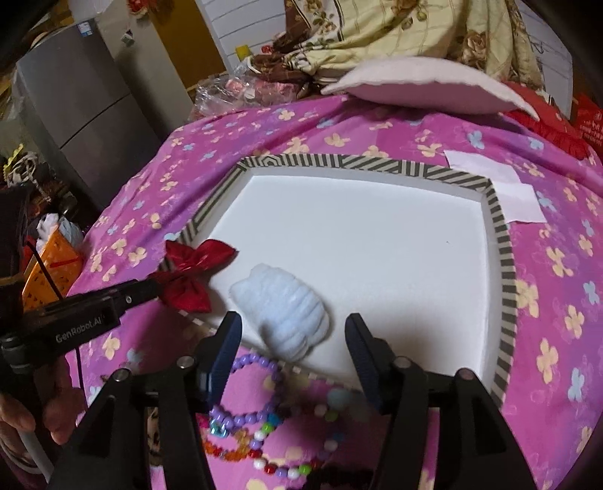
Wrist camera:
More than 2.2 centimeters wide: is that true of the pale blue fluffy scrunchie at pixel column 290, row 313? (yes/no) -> yes
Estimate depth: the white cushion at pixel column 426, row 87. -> 25.5 centimeters
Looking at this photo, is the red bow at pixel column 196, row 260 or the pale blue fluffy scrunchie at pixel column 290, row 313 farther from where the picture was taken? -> the red bow
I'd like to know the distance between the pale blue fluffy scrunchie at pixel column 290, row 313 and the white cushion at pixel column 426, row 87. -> 40.8 centimeters
